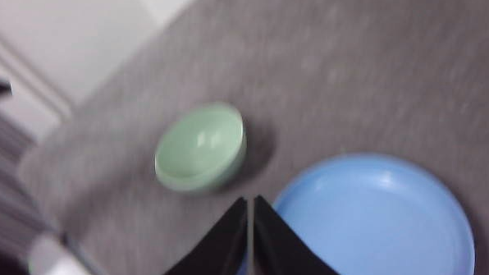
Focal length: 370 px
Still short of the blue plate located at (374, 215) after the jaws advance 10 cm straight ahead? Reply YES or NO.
YES
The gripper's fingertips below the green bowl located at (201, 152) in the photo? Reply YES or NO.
YES
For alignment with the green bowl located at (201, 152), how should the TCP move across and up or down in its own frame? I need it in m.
left 0.072 m / down 0.178 m
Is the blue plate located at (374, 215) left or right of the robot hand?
right
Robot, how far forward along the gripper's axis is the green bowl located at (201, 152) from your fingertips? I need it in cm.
40.5 cm
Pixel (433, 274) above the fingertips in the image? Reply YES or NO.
NO
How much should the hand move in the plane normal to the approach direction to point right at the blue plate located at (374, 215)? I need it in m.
right 0.134 m / down 0.166 m
